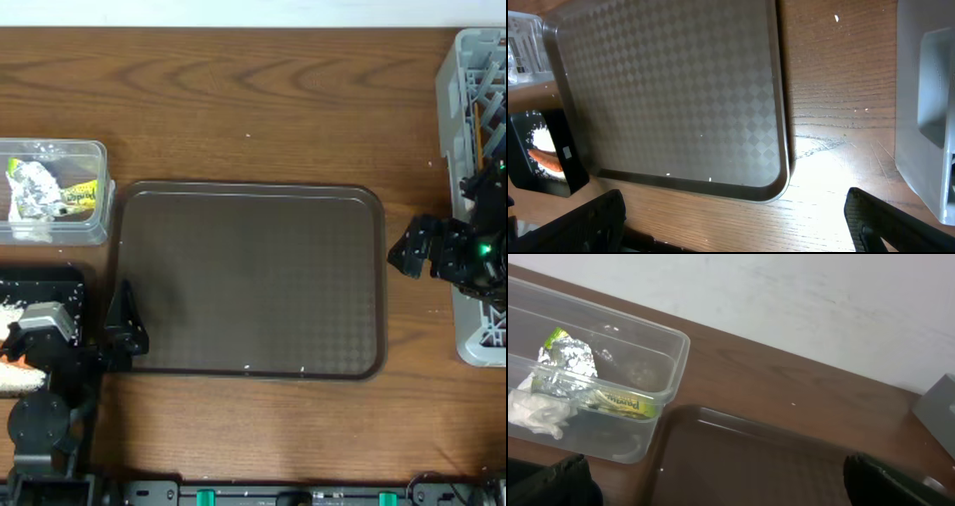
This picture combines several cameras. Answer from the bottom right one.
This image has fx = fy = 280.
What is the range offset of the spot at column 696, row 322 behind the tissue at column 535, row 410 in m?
About 0.354 m
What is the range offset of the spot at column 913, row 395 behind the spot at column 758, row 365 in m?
About 0.156 m
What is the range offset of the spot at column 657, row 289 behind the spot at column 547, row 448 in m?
About 0.308 m
